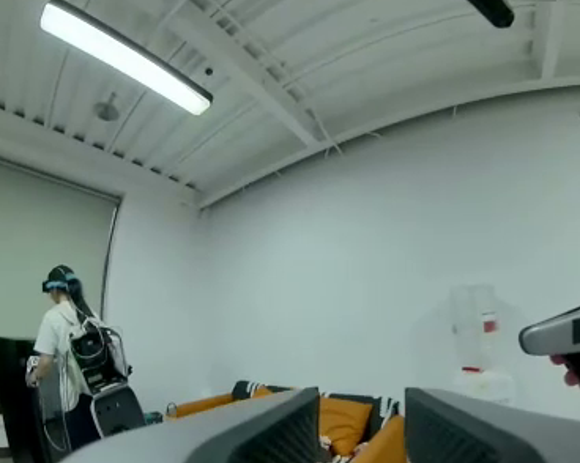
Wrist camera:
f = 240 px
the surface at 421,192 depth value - 5 feet
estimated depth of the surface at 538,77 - 3 feet
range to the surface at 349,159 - 7 feet
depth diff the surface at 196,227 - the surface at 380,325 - 6 feet
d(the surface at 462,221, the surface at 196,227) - 11 feet
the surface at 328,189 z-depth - 7 feet
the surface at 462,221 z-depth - 4 feet
